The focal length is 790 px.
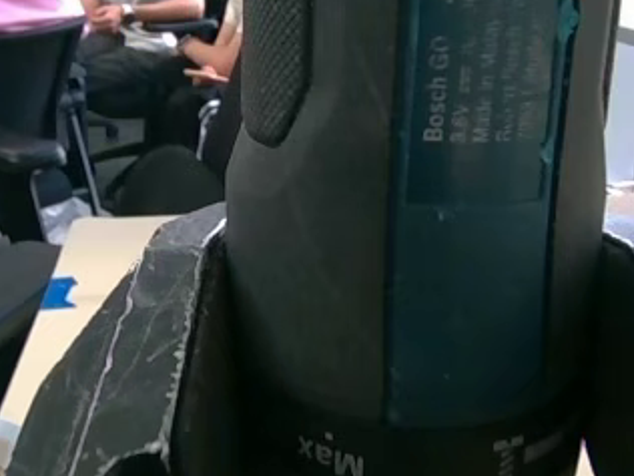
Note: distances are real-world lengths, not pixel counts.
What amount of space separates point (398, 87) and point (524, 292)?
22 mm

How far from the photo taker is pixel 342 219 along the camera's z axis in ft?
0.219

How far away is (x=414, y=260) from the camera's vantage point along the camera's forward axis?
67 millimetres

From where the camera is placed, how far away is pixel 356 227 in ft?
0.218

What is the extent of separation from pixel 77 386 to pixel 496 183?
37 millimetres

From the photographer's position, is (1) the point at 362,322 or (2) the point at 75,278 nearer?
(1) the point at 362,322

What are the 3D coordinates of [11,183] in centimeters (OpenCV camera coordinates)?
(-47.0, -8.5, 123.0)

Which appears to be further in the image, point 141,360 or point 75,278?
point 75,278

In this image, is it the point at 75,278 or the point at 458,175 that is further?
the point at 75,278

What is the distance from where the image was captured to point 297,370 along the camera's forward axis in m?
0.075

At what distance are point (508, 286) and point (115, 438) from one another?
0.112 feet

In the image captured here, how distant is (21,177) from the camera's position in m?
1.232

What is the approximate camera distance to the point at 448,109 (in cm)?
6.2

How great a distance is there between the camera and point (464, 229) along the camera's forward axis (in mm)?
66

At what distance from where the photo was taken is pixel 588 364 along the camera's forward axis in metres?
0.079

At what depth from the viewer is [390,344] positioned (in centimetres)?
7.0

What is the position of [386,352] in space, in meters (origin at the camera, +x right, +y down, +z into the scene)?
(0.006, 0.010, 0.070)

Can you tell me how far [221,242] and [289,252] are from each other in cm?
1.1

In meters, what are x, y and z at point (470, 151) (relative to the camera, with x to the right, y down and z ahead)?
(0.012, -0.007, 0.063)
